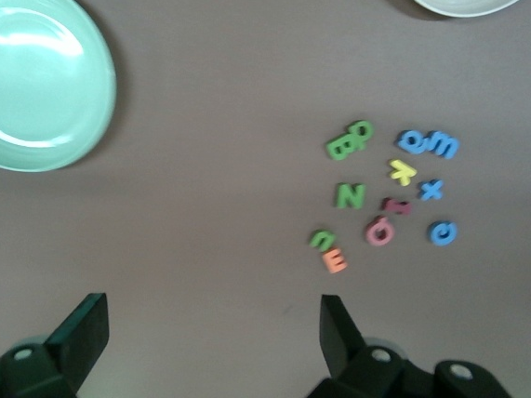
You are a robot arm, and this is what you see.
Does the letter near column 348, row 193 lie within pixel columns 0 to width / 2?
Answer:
No.
If a tool sits on the right side of the letter in the camera's view and pushes it sideways, will the letter move away from the gripper?
Answer:
No.
